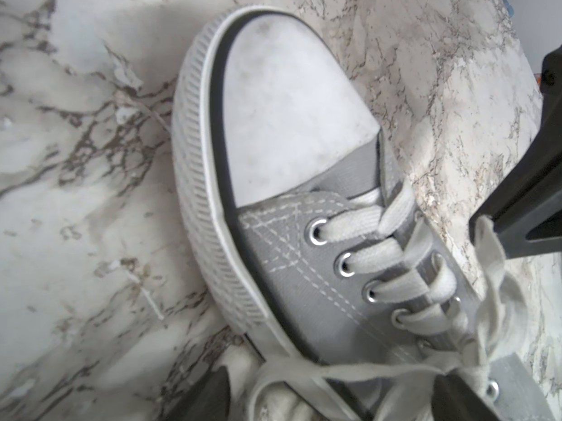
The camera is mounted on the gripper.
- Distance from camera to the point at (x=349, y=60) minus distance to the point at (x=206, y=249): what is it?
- 9.1cm
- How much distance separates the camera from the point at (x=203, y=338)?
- 10.7cm
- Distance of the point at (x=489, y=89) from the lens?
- 31.7cm
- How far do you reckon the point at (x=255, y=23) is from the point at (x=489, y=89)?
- 33.9cm
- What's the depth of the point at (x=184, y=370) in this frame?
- 10.2cm
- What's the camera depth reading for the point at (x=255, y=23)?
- 9.6cm
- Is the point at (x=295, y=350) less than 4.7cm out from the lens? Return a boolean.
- false
